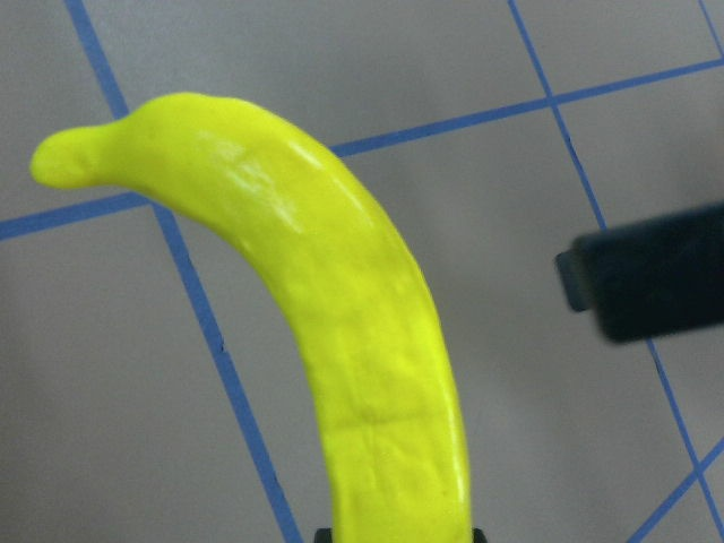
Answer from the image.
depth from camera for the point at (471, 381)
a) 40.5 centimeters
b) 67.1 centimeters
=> a
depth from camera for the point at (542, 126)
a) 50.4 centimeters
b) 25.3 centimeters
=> a
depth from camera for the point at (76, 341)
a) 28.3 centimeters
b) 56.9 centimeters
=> a
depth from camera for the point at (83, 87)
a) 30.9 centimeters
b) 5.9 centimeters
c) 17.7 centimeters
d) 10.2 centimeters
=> a
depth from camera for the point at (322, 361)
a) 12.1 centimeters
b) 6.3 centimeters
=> a
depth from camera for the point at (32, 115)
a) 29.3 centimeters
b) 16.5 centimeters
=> a
